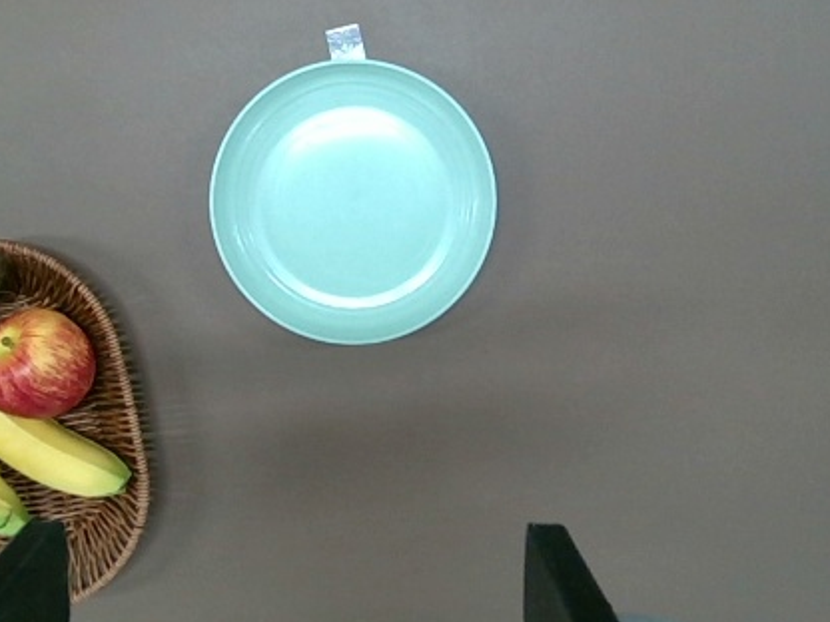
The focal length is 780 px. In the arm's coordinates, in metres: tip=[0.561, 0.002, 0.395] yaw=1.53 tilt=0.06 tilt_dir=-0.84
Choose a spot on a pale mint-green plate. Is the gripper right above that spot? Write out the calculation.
Pale mint-green plate: pixel (352, 198)
Going straight down, the gripper lands at: (356, 264)
Gap right in the image ~ -0.002 m
Gap up in the image ~ 0.047 m
Image right, in the arm's axes = (cos(yaw), sin(yaw)) = (cos(1.53), sin(1.53)) = (0.041, 0.999)
Image up, in the arm's axes = (-sin(yaw), cos(yaw)) = (-0.999, 0.041)
Move = gap right * image right + gap up * image up = -0.002 * (0.041, 0.999) + 0.047 * (-0.999, 0.041) = (-0.047, 0.000) m
Goal = tip + move = (0.561, 0.002) + (-0.047, 0.000) = (0.514, 0.002) m
Length of the move = sqrt((-0.047)**2 + 0.000**2) = 0.047 m
Lined up (within 0.02 m)? 0.047 >= 0.02, so no
